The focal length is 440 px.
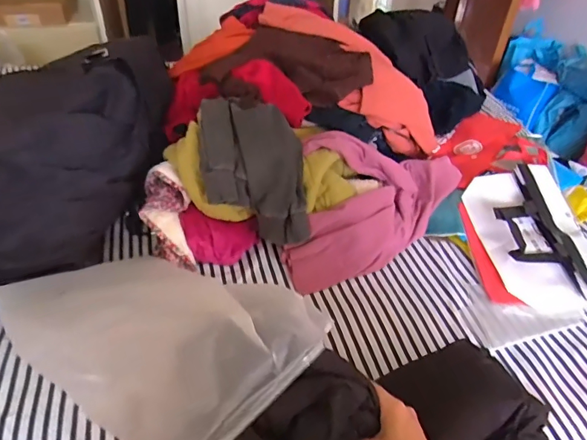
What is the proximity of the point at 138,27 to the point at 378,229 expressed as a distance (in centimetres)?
173.9

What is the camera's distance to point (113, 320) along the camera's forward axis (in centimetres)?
64.5

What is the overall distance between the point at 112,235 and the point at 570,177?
42.37 inches

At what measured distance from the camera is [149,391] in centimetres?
55.8

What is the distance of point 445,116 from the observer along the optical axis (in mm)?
1230

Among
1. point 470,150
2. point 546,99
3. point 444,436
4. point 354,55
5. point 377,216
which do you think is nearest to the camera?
point 444,436

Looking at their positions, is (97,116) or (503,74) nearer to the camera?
(97,116)

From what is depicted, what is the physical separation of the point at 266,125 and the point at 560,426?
0.706m

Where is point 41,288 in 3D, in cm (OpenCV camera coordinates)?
(-44.6, 12.1, 80.7)

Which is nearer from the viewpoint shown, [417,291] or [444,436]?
[444,436]

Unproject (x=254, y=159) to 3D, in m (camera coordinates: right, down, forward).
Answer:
(-0.074, -0.116, 0.849)

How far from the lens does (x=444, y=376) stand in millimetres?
598

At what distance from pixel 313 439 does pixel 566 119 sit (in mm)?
2000

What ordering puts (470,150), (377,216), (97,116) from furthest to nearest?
1. (470,150)
2. (377,216)
3. (97,116)

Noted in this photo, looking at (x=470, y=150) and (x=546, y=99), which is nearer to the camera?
(x=470, y=150)

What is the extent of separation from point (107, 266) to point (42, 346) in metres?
0.247

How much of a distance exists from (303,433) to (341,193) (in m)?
0.506

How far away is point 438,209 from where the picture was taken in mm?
1010

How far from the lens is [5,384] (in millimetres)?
714

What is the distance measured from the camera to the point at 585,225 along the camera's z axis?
38.59 inches

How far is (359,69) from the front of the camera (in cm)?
102.5

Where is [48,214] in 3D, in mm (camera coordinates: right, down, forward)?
(-436, -11, 809)

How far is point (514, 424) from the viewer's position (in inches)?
20.69
